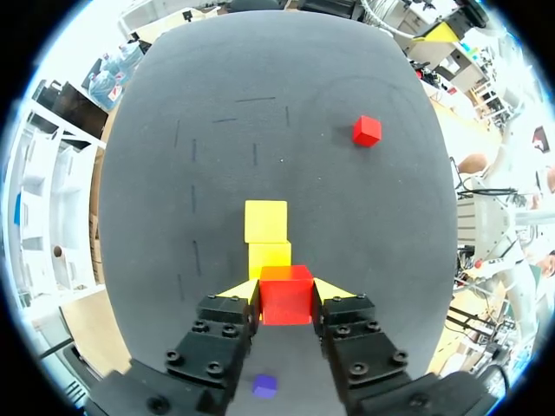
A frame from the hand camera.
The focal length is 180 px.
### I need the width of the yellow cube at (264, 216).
3.0 cm

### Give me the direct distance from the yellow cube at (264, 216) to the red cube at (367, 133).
17.6 cm

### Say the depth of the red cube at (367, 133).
20.5 cm

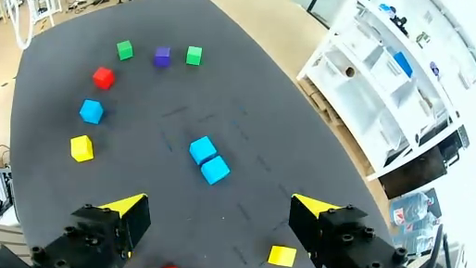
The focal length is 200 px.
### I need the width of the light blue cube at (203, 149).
3.6 cm

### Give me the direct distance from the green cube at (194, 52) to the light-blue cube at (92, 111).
24.6 cm

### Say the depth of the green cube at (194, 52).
40.3 cm

